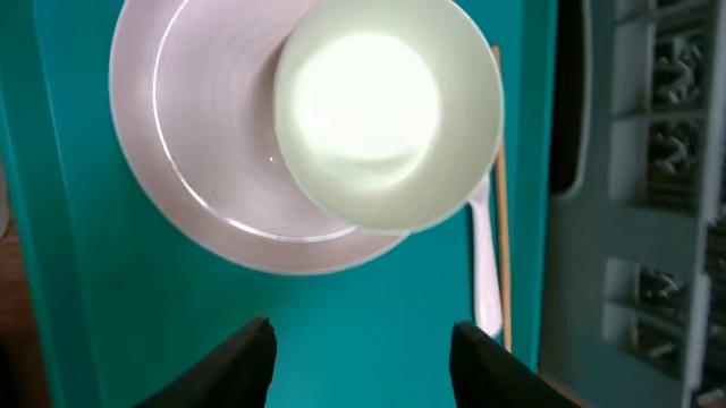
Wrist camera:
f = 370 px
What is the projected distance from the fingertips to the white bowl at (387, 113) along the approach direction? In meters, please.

0.154

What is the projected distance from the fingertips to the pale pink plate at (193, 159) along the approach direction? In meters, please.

0.114

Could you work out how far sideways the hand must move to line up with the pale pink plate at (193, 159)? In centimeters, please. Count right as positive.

-9.0

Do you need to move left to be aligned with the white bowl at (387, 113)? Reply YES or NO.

NO

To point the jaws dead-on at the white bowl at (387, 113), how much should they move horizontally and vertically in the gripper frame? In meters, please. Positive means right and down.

0.014, -0.023

